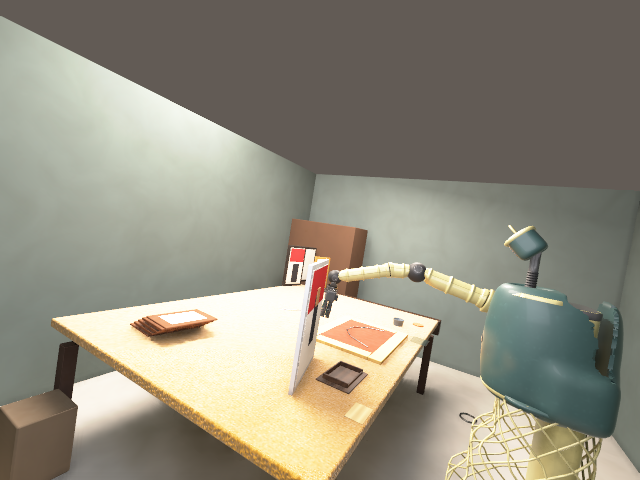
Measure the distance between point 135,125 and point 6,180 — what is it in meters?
0.920

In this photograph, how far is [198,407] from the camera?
3.633 ft

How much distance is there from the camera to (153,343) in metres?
1.562

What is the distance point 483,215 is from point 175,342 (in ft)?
11.967

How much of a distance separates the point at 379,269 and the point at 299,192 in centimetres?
306.3

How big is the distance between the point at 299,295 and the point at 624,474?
296.8 centimetres

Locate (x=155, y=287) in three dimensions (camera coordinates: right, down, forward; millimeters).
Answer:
(-1534, 443, 2778)

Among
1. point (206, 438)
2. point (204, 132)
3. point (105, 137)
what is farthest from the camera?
point (204, 132)

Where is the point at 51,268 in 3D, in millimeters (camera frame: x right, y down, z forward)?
(-1879, 199, 2084)

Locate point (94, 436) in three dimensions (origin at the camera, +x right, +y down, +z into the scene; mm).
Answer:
(-1391, 1213, 1837)

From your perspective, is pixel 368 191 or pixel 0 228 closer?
pixel 0 228

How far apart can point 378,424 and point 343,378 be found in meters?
1.267

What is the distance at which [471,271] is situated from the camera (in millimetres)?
3771

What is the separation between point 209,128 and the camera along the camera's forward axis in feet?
9.920

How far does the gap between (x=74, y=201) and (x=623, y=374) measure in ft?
16.098

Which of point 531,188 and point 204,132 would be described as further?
point 531,188

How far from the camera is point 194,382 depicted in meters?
1.265

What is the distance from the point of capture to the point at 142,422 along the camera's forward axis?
2019 mm

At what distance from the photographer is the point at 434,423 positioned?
254.8 centimetres

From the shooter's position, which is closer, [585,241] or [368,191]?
[585,241]

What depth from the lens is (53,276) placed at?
2.100 meters

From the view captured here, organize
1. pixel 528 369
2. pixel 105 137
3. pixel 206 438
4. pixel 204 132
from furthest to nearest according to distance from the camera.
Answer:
pixel 204 132 > pixel 105 137 > pixel 206 438 > pixel 528 369

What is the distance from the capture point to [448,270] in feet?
12.795
